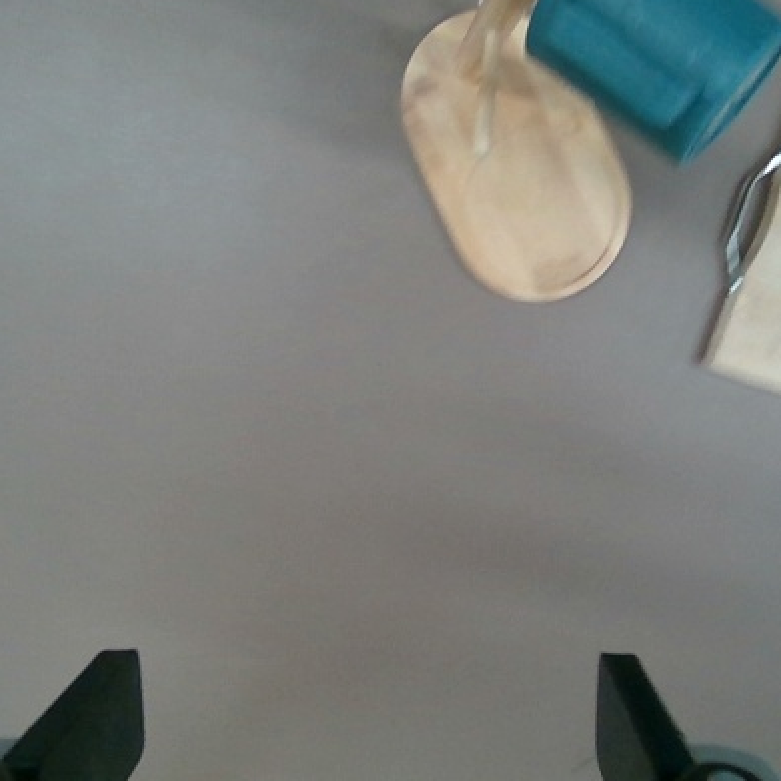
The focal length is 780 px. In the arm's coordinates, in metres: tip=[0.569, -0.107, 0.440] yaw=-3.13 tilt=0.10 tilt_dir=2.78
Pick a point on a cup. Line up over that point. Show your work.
Cup: pixel (658, 28)
Going straight down, the gripper lands at: (351, 416)
Offset right in the picture ≈ 0.133 m
Offset up in the picture ≈ 0.200 m
Picture right, in the arm's axes = (cos(yaw), sin(yaw)) = (cos(-3.13), sin(-3.13)) = (-1.000, -0.012)
Picture up, in the arm's axes = (-sin(yaw), cos(yaw)) = (0.012, -1.000)
Move = offset right × picture right + offset up × picture up = 0.133 × (-1.000, -0.012) + 0.200 × (0.012, -1.000) = (-0.131, -0.202) m
Goal = tip + move = (0.569, -0.107) + (-0.131, -0.202) = (0.438, -0.309) m
Distance to move = √((-0.131)² + (-0.202)²) = 0.241 m
Lined up before the move (within 0.02 m)? 0.241 ≥ 0.02, so no
